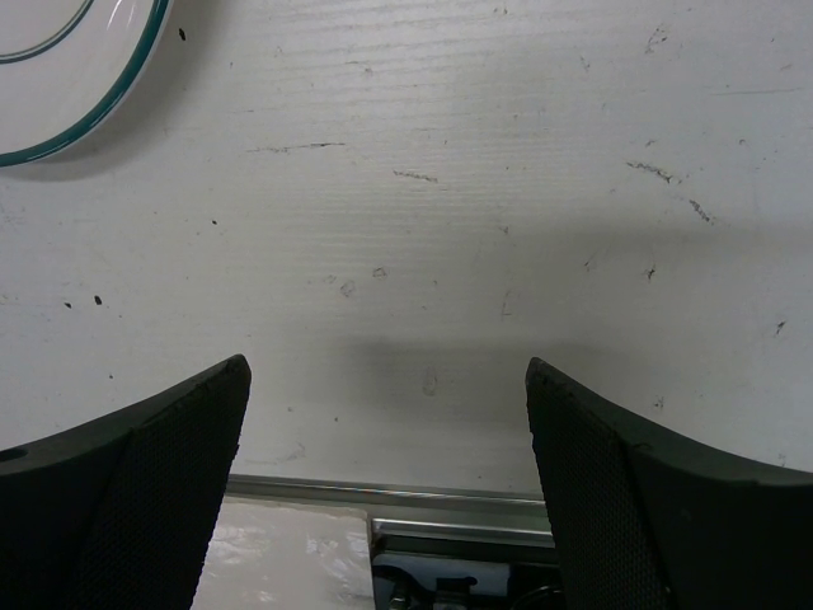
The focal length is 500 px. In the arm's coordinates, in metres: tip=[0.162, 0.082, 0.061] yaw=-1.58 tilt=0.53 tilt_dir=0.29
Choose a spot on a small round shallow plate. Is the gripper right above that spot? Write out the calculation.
Small round shallow plate: pixel (74, 56)
Going straight down, the gripper lands at: (414, 305)
Error right in the image: about -0.116 m
Error up in the image: about 0.089 m
Image right, in the arm's axes = (cos(yaw), sin(yaw)) = (cos(-1.58), sin(-1.58)) = (-0.009, -1.000)
Image up, in the arm's axes = (-sin(yaw), cos(yaw)) = (1.000, -0.009)
Move = error right * image right + error up * image up = -0.116 * (-0.009, -1.000) + 0.089 * (1.000, -0.009) = (0.090, 0.115) m
Goal = tip + move = (0.162, 0.082) + (0.090, 0.115) = (0.252, 0.197) m
Distance to move = sqrt(0.090^2 + 0.115^2) = 0.146 m
Lined up (within 0.02 m)? 0.146 >= 0.02, so no
